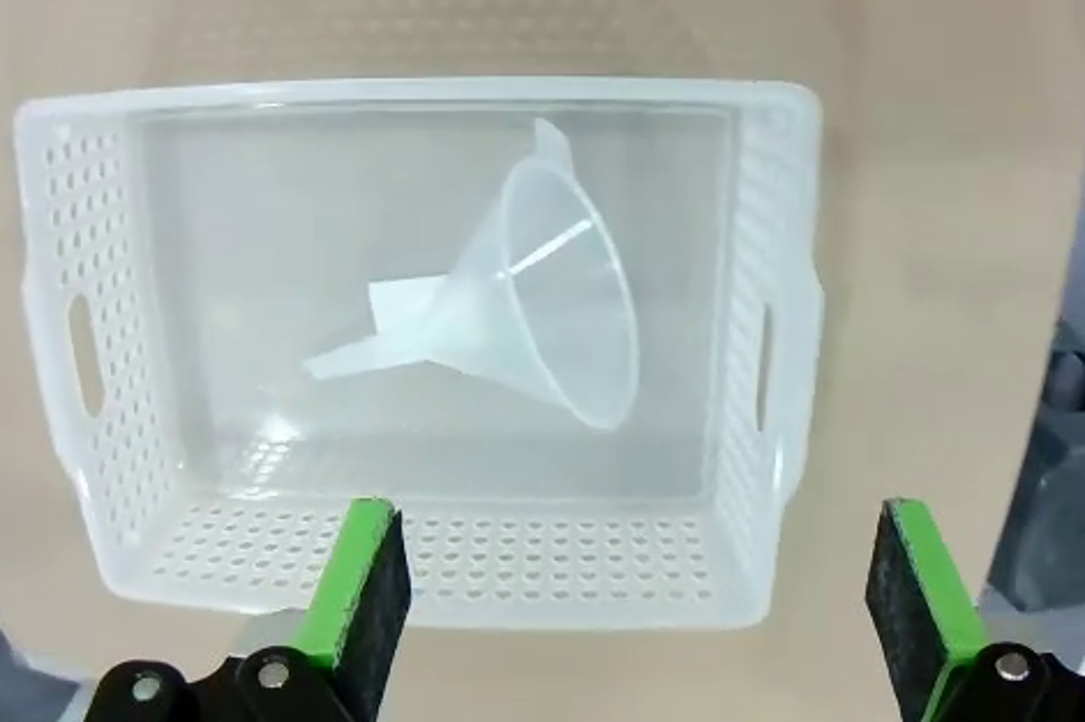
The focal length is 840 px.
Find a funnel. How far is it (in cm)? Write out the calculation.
Location: (529, 317)
Edge pixels: (451, 270), (606, 427)
Size in the image = sqrt((606 - 451)^2 + (427 - 270)^2) = 221 px
Physical size ≈ 9.9 cm
Depth = focal length * physical size / size in the image = 840 * 9.9 / 221 = 37.6 cm
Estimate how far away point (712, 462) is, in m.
0.383
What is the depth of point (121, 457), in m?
0.318
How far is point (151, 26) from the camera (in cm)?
30.8
